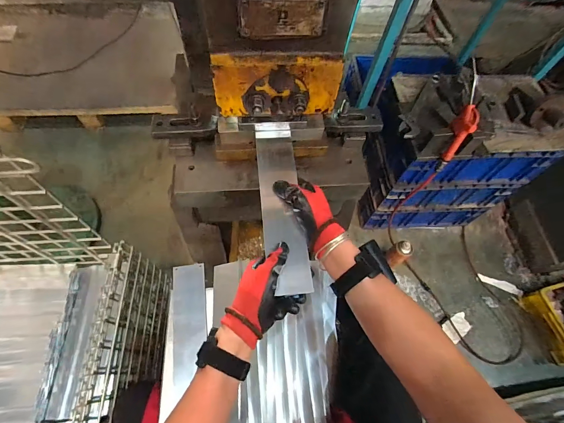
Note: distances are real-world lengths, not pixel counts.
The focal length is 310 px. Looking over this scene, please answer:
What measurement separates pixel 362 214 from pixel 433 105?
0.526 meters

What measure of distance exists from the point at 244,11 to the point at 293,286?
0.339 meters

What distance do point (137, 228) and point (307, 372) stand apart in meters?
1.000

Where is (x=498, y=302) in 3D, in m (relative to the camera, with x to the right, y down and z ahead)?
(0.817, 0.343, 1.173)

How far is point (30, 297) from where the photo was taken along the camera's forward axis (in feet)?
2.980

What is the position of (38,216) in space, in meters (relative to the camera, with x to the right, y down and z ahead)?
(-0.435, 0.009, 0.552)

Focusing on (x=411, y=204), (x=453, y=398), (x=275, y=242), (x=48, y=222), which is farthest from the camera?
(x=411, y=204)

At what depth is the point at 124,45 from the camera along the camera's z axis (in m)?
1.362

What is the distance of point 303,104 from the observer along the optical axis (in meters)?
0.429

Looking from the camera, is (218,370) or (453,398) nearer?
(453,398)

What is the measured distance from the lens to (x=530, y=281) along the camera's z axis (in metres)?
1.254

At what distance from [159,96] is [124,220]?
619 mm

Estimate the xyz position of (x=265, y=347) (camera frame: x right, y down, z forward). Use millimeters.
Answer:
(-29, 240, 549)

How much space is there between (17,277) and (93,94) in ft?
2.804

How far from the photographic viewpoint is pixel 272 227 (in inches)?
18.27

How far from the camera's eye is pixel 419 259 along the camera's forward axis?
125.8 centimetres

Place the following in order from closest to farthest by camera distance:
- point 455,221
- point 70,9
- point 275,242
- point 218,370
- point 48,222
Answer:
point 218,370
point 275,242
point 48,222
point 455,221
point 70,9

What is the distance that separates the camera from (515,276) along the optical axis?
1294 mm

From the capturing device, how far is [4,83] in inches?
50.91

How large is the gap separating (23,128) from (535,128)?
1920 mm

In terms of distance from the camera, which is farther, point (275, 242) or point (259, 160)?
point (259, 160)

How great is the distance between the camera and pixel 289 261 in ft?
1.462

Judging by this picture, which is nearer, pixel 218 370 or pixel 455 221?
pixel 218 370
